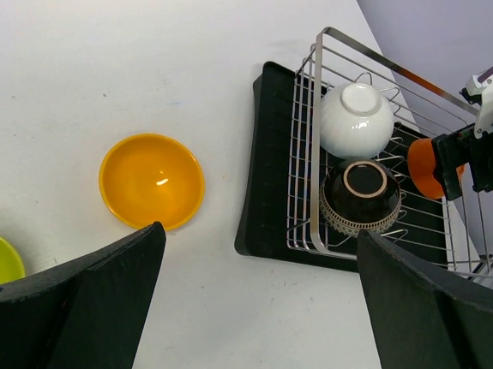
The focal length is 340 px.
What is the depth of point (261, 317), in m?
0.453
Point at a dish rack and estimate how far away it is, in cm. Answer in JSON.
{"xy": [429, 229], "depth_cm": 61.2}
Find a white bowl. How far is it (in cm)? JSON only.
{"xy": [357, 123], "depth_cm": 44.3}
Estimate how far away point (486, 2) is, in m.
0.619
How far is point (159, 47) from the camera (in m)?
0.472
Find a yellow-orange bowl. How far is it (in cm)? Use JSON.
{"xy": [151, 179], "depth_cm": 39.9}
